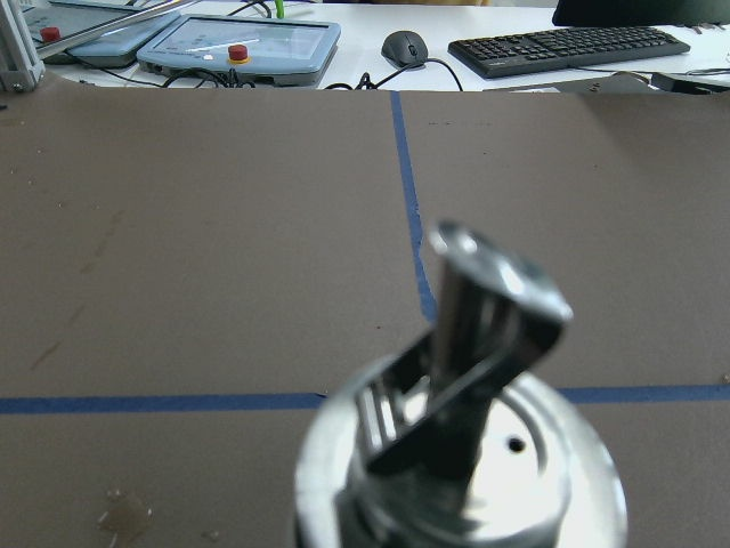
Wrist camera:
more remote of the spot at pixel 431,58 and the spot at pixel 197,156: The spot at pixel 431,58.
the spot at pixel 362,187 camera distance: 17 inches.
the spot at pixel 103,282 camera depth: 14 inches.
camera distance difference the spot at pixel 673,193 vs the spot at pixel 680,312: 4 inches.
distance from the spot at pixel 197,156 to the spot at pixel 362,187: 6 inches.
